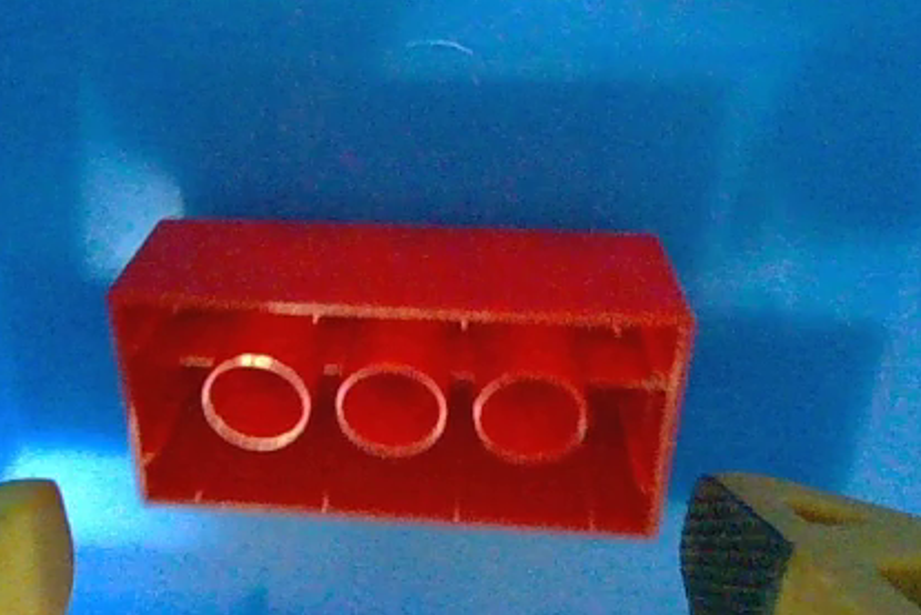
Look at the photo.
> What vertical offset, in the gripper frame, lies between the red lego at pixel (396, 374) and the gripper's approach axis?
To line the gripper up with the red lego at pixel (396, 374) in its own frame, it must move 5 mm up.
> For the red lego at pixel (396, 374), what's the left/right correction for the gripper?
Taken left-right from the claw, the red lego at pixel (396, 374) is located 2 mm to the right.
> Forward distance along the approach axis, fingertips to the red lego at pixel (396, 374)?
For the fingertips to be even with the red lego at pixel (396, 374), the arm must advance 19 mm.
